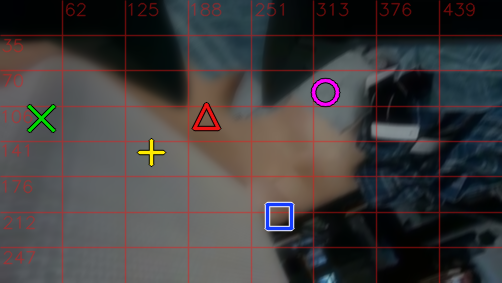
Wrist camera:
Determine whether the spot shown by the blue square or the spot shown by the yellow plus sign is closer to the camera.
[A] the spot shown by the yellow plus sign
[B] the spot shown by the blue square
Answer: A
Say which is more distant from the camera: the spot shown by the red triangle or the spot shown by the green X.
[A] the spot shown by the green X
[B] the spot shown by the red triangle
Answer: B
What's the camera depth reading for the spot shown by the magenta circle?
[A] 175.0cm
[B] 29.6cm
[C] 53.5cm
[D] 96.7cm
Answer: B
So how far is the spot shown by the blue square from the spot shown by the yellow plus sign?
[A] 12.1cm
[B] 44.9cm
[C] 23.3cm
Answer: B
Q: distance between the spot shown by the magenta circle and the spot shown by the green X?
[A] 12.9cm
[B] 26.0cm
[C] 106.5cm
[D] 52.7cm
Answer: B
